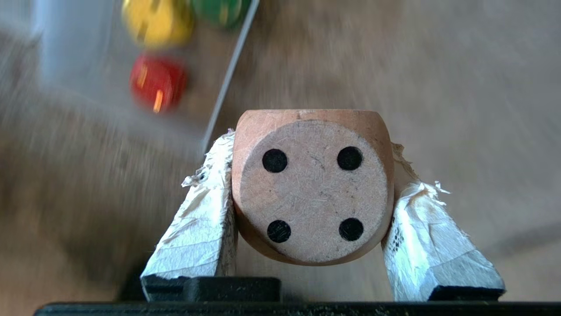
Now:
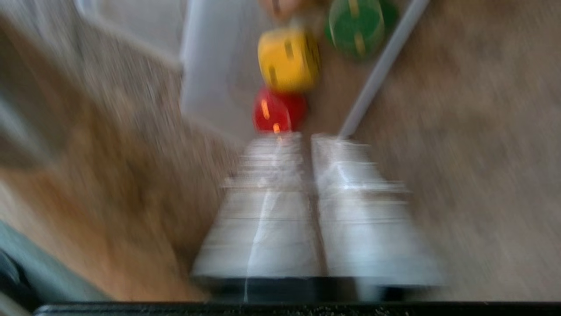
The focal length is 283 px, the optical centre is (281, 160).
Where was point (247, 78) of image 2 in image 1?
[122, 51]
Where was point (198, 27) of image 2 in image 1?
out of view
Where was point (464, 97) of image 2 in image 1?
[321, 64]
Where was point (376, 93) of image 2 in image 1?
[251, 63]
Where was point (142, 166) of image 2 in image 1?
[2, 161]
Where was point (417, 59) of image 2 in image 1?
[281, 31]
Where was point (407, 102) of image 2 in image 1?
[278, 70]
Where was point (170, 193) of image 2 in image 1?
[47, 187]
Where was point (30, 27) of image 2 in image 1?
out of view
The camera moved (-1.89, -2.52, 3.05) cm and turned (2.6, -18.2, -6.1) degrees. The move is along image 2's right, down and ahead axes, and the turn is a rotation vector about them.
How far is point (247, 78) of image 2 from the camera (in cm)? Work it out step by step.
Same point in image 1: (122, 51)
Lens distortion: small
With the camera's turn undone = (122, 51) rotated by (-2.6, 18.2, 6.1) degrees = (237, 66)
Shift in y = 66 - 78 = -12 px
Pixels from centre = 66 - 160 = -94 px
Depth = (focal length * move down - pixels from centre * move ahead) / shift = (283 * (-2.52) - (-94) * 3.05) / (-12) = (-713.16 - (-286.7)) / (-12) = -426.46 / (-12) = 35.5 cm
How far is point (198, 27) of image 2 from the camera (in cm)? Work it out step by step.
Same point in image 1: out of view, so can't triangulate
Estimated depth ≈ 35.6 cm
